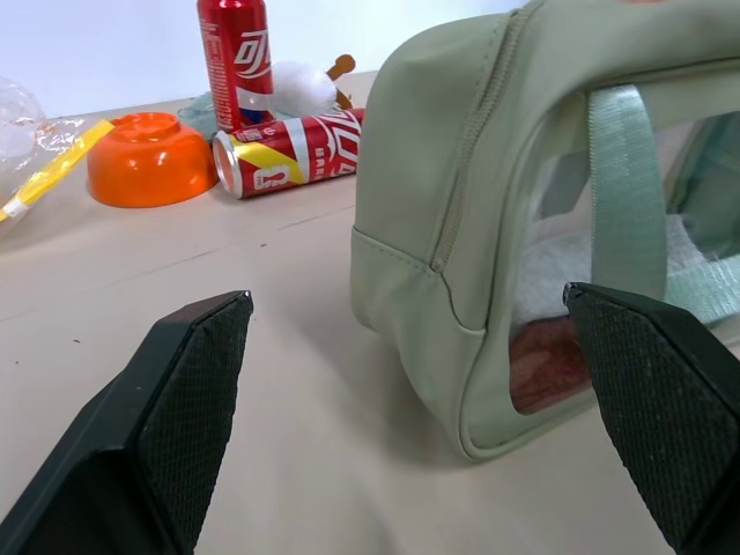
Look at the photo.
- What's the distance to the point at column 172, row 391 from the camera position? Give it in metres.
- about 0.065m
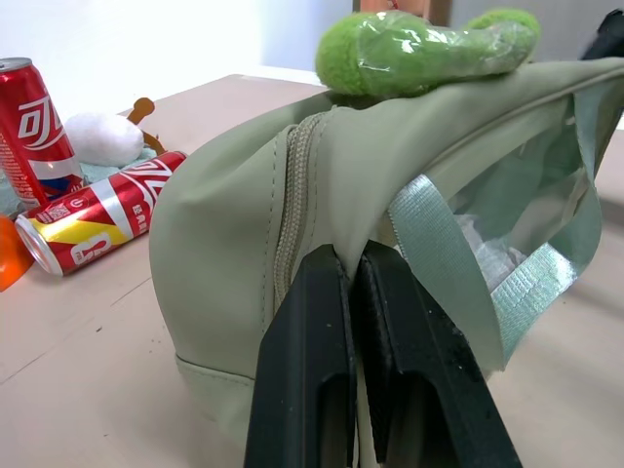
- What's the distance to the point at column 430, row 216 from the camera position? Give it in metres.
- about 0.109m
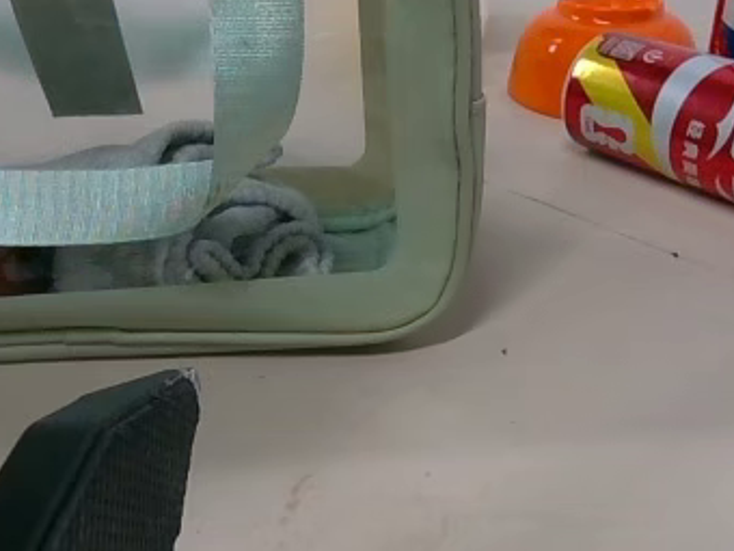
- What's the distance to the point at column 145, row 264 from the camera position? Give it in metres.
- about 0.258m
